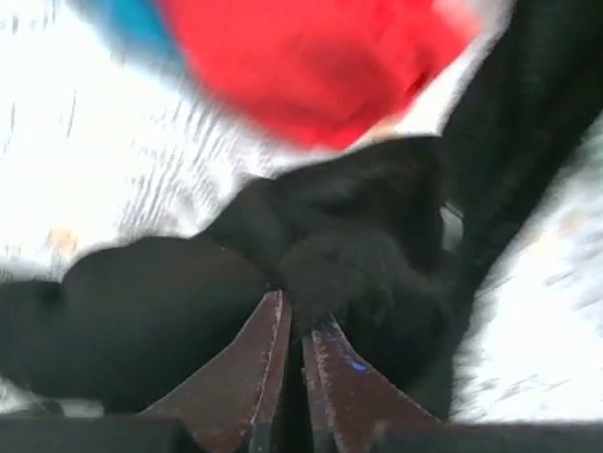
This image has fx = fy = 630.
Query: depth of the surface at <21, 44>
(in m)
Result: ~0.376m
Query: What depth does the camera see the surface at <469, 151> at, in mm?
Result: ~239mm
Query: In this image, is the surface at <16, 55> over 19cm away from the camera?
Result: Yes
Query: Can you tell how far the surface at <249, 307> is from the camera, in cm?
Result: ~14.7cm
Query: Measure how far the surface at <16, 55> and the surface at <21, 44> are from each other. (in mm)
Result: ~8mm
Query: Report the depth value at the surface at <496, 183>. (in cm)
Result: ~24.3cm
